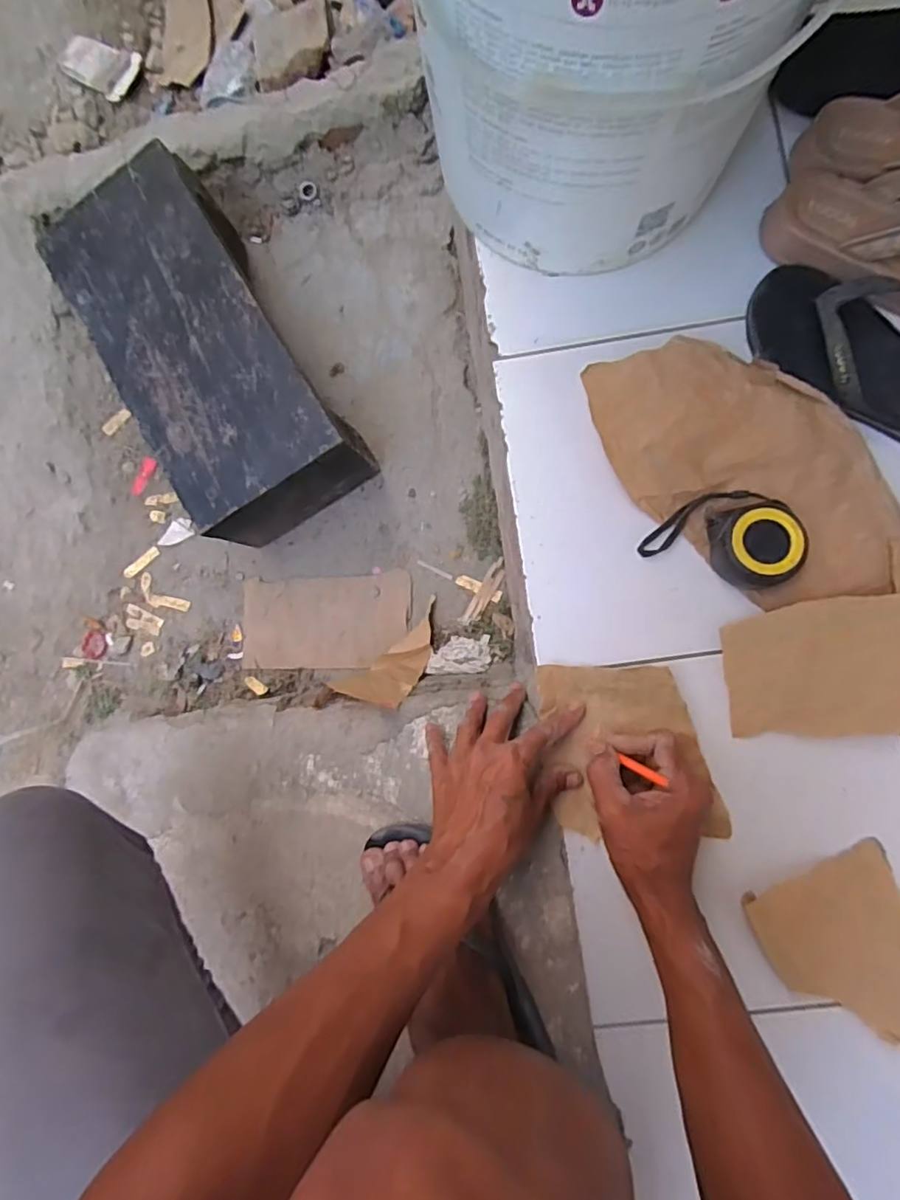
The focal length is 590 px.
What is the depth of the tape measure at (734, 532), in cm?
51.4
